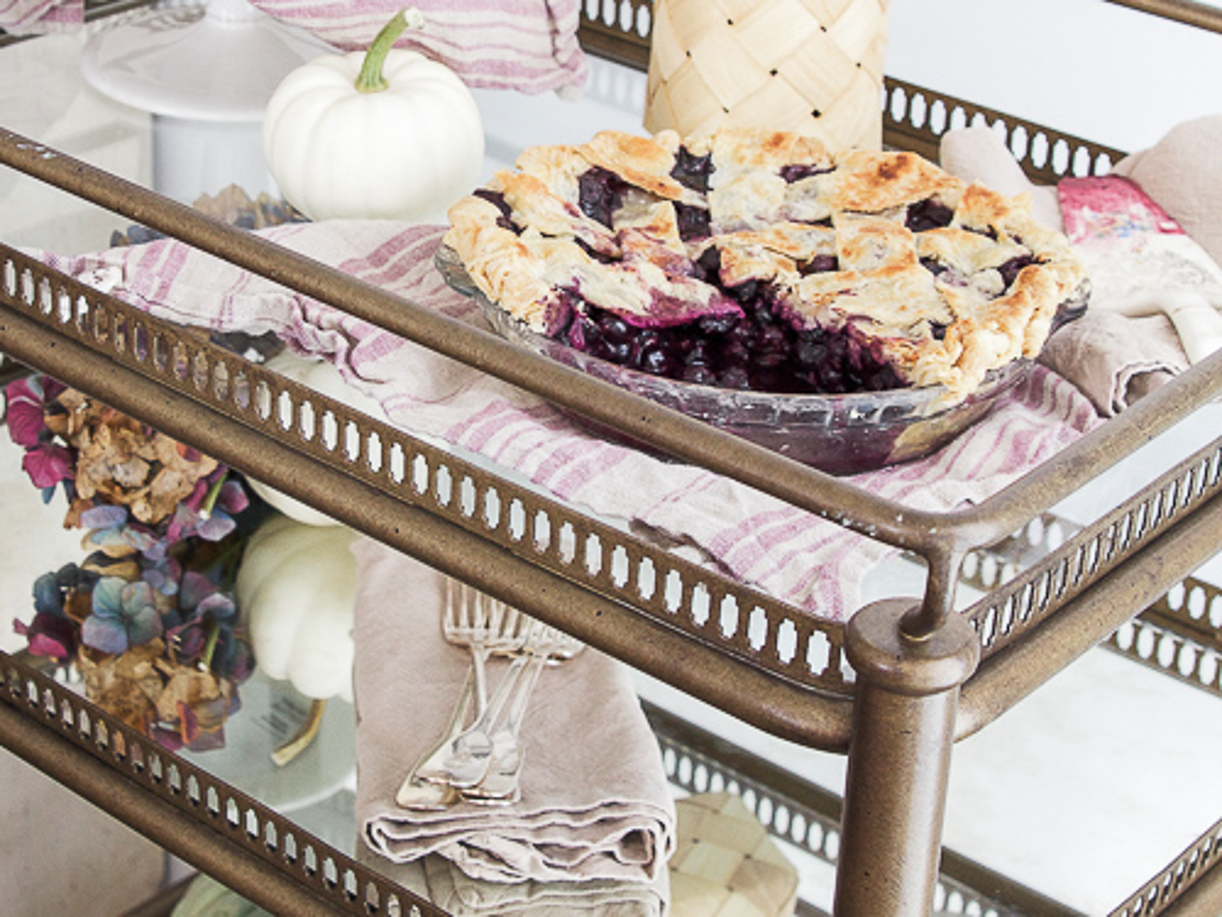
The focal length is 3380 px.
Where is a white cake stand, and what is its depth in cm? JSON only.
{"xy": [218, 30], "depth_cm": 155.3}
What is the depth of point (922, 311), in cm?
119.6
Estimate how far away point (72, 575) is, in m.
1.484
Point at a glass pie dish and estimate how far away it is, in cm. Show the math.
Location: (780, 412)
Opposite edges: (438, 270), (971, 426)
Size in the image = √((971 - 438)² + (426 - 270)²) = 555 px
True size ≈ 19.1 cm
Distance from the camera = focal length × true size / size in the image = 3380 × 19.1 / 555 = 116.3 cm
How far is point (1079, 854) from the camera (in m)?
1.268
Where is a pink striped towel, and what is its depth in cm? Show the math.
Location: (553, 436)
Opposite edges: (54, 260), (1000, 487)
Size in the image = √((1000 - 54)² + (487 - 260)²) = 973 px
True size ≈ 34.5 cm
Distance from the camera = focal length × true size / size in the image = 3380 × 34.5 / 973 = 119.8 cm
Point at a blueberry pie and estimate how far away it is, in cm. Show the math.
Location: (768, 260)
Opposite edges: (450, 231), (1081, 294)
Size in the image = √((1081 - 450)² + (294 - 231)²) = 634 px
True size ≈ 23.1 cm
Distance from the camera = focal length × true size / size in the image = 3380 × 23.1 / 634 = 123.2 cm
